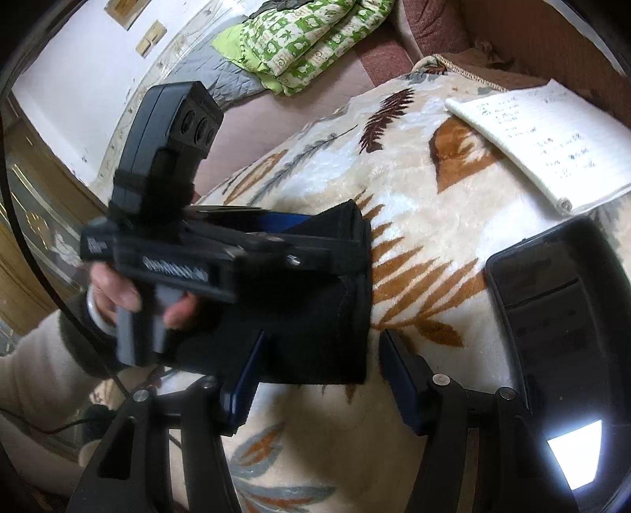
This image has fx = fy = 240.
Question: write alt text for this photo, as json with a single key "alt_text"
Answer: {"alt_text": "a hand holding a black and grey gripper device above a leaf-patterned blanket, with a notepad and a dark glossy object nearby"}

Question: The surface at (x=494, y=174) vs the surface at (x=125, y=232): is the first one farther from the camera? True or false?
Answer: True

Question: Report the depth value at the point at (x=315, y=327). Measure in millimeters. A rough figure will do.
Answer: 127

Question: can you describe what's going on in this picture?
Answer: a hand is holding a black and grey handheld gripper device over a cream blanket with a brown leaf pattern. black gripper fingers reach in from the bottom edge, with a dark shiny item on the right and some handwritten paper above it. folded fabric and a reddish-brown sofa or bed are in the background.

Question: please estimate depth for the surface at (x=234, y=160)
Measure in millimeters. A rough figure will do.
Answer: 588

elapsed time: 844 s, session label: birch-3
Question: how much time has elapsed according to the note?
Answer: the elapsed time is 844 s.

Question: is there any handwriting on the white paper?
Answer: yes, there are lines of handwriting on it.

